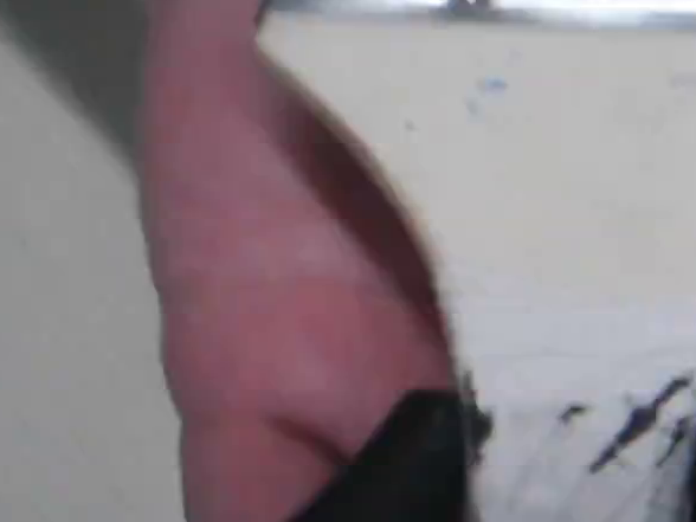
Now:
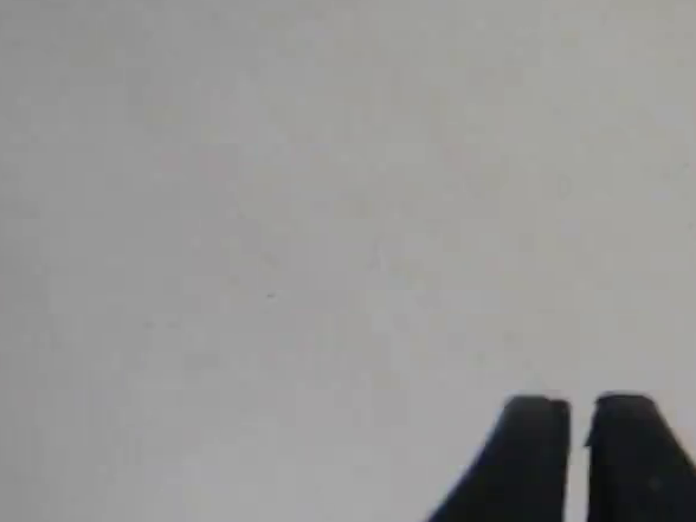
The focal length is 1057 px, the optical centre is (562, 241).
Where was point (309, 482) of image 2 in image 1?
out of view
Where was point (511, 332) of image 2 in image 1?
out of view
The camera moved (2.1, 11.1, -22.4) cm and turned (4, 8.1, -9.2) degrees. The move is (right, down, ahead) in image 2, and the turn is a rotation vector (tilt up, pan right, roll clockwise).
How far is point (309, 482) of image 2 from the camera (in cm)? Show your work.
Same point in image 1: out of view, so can't triangulate
Depth ≈ 41.9 cm
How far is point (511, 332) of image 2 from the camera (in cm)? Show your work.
Same point in image 1: out of view, so can't triangulate
Depth ≈ 47.6 cm
